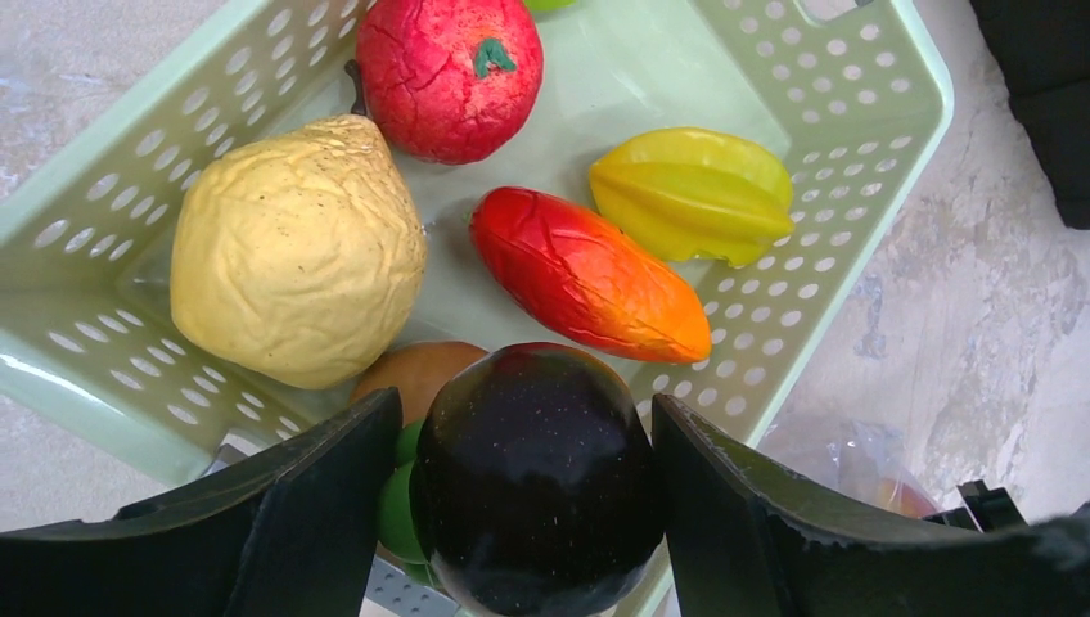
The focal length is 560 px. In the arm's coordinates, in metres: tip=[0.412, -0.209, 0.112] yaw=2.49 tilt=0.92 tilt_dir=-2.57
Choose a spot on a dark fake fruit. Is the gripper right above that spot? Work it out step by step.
Dark fake fruit: at (535, 489)
Where the gripper would land: (524, 402)
Error right in the picture ≈ -0.014 m
Error up in the picture ≈ -0.010 m
Picture right, in the arm's axes = (cos(yaw), sin(yaw)) = (cos(2.49), sin(2.49)) = (-0.795, 0.606)
Picture up, in the arm's axes = (-sin(yaw), cos(yaw)) = (-0.606, -0.795)
Move = error right × picture right + error up × picture up = -0.014 × (-0.795, 0.606) + (-0.010) × (-0.606, -0.795) = (0.017, -0.001) m
New position = tip + move = (0.412, -0.209) + (0.017, -0.001) = (0.429, -0.210) m
Distance to move = √(0.017² + (-0.001)²) = 0.017 m
Lined up (within 0.02 m)? 0.017 < 0.02, so yes
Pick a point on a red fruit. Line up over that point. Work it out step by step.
Red fruit: at (447, 52)
Where the gripper would land: (524, 402)
Error right in the picture ≈ -0.015 m
Error up in the picture ≈ 0.103 m
Picture right, in the arm's axes = (cos(yaw), sin(yaw)) = (cos(2.49), sin(2.49)) = (-0.795, 0.606)
Picture up, in the arm's axes = (-sin(yaw), cos(yaw)) = (-0.606, -0.795)
Move = error right × picture right + error up × picture up = -0.015 × (-0.795, 0.606) + 0.103 × (-0.606, -0.795) = (-0.050, -0.091) m
New position = tip + move = (0.412, -0.209) + (-0.050, -0.091) = (0.362, -0.300) m
Distance to move = √((-0.050)² + (-0.091)²) = 0.104 m
Lined up already (within 0.02 m)? 0.104 ≥ 0.02, so no
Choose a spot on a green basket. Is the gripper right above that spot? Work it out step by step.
Green basket: at (830, 89)
Where the gripper would land: (524, 402)
Error right in the picture ≈ 0.182 m
Error up in the picture ≈ 0.136 m
Picture right, in the arm's axes = (cos(yaw), sin(yaw)) = (cos(2.49), sin(2.49)) = (-0.795, 0.606)
Picture up, in the arm's axes = (-sin(yaw), cos(yaw)) = (-0.606, -0.795)
Move = error right × picture right + error up × picture up = 0.182 × (-0.795, 0.606) + 0.136 × (-0.606, -0.795) = (-0.227, 0.002) m
New position = tip + move = (0.412, -0.209) + (-0.227, 0.002) = (0.185, -0.207) m
Distance to move = √((-0.227)² + 0.002²) = 0.227 m
Lined up (within 0.02 m)? 0.227 ≥ 0.02, so no
